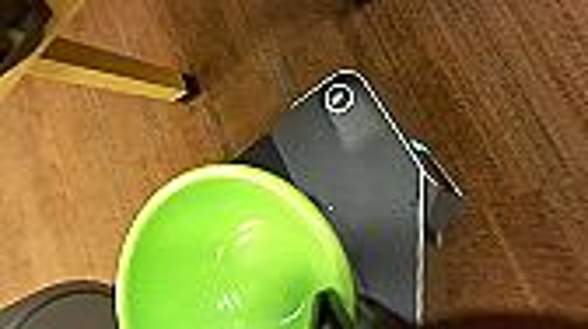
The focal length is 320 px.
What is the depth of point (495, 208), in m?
0.734
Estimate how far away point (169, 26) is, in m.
1.205
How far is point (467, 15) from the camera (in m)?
0.737
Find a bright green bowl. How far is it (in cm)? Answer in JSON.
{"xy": [232, 257], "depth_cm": 16.6}
